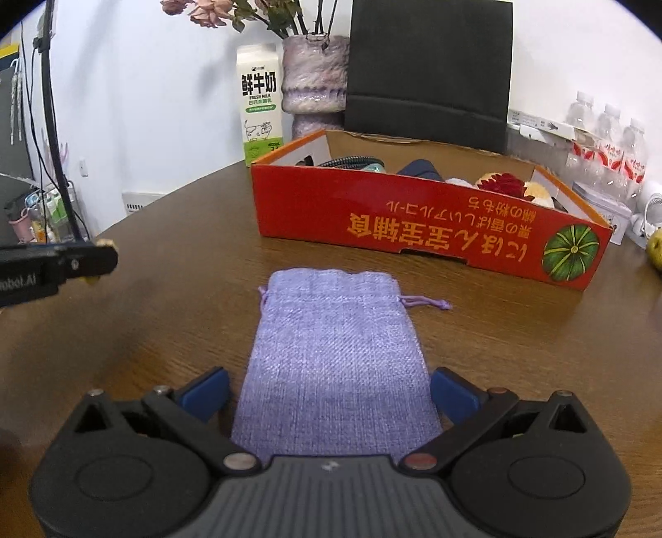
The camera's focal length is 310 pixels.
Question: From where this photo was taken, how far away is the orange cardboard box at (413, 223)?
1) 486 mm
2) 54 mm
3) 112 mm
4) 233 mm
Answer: 4

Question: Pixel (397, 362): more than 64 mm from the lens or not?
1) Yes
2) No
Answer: 1

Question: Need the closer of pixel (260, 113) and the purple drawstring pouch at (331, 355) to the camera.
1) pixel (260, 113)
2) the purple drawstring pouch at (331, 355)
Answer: 2

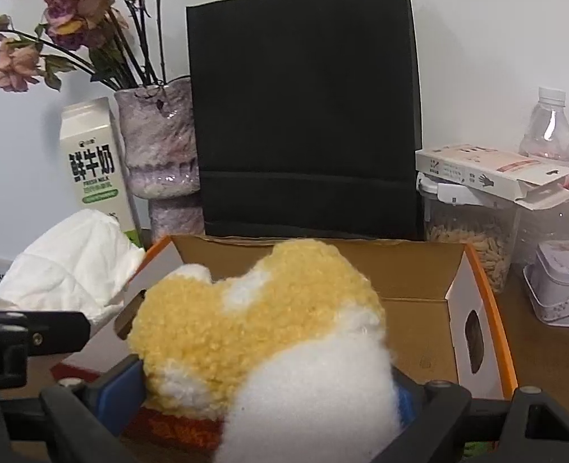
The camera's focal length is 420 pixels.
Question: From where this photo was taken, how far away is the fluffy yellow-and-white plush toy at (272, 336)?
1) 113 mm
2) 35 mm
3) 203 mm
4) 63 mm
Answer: 1

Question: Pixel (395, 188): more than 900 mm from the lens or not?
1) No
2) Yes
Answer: 1

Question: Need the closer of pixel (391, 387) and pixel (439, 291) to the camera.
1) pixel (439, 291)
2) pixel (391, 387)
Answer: 2

